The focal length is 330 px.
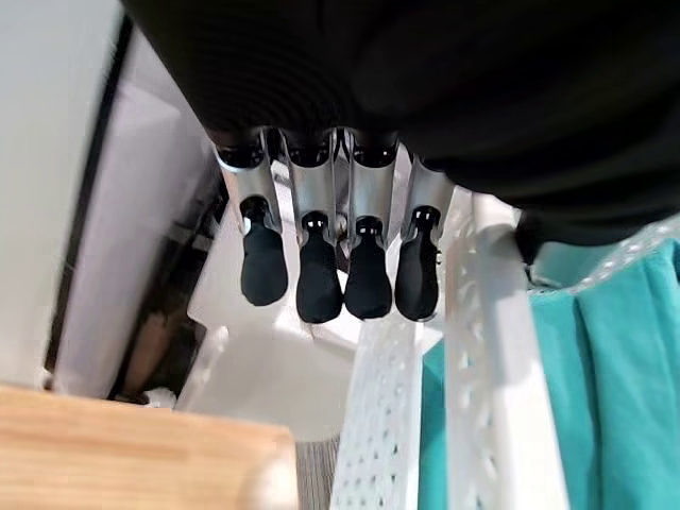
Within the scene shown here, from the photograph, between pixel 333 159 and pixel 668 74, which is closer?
pixel 668 74

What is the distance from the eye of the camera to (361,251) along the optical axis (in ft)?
0.434

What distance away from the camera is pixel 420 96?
5.5cm

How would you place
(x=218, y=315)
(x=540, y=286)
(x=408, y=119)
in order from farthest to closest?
1. (x=218, y=315)
2. (x=540, y=286)
3. (x=408, y=119)

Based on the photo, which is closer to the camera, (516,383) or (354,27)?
(354,27)

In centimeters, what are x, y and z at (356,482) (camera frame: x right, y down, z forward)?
(0.5, 8.5, 13.6)

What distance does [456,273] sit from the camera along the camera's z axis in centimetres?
10.8

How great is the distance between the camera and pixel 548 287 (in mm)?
94

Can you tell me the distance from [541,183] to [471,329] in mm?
46

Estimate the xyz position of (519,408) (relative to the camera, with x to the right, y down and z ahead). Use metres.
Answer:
(0.039, 0.030, 0.074)

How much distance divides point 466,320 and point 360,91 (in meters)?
0.067

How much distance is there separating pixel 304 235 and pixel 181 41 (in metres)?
0.082

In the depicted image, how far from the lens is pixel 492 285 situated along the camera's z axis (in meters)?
0.090

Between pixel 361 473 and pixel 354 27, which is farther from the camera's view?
pixel 361 473

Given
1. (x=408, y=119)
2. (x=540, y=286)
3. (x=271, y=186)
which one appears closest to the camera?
(x=408, y=119)

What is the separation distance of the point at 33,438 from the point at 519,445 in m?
0.266

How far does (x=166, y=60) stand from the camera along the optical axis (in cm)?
6.6

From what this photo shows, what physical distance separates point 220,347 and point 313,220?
2.024 ft

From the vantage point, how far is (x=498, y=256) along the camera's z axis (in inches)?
3.70

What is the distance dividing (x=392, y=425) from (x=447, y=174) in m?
0.098

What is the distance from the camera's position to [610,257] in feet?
0.257

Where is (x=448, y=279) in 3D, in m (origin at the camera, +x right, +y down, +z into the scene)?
(0.036, 0.002, 0.113)

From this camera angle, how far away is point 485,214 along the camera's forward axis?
10.4 cm
